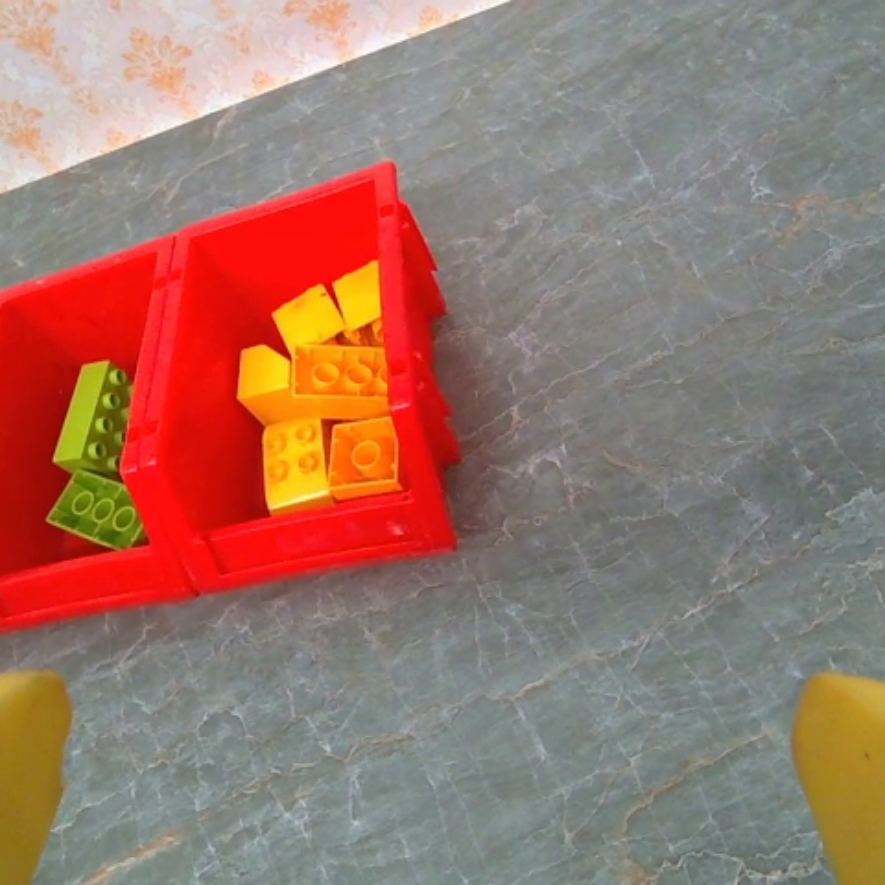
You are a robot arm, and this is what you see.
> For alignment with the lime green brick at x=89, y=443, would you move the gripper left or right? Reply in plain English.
Relative to my fingers, the lime green brick at x=89, y=443 is on my left.
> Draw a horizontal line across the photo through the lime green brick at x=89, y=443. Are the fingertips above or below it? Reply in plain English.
The fingertips appear below the lime green brick at x=89, y=443 in the photo.
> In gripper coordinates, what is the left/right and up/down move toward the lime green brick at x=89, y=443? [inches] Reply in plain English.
To line the gripper up with the lime green brick at x=89, y=443 in its own frame, it should move 7.2 inches to the left and 3.9 inches down.
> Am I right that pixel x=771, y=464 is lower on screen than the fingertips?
No.
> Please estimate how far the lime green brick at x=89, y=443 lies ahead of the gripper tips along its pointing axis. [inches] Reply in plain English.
Moving straight along its axis, the tool tip reaches the level of the lime green brick at x=89, y=443 after 10.8 inches.
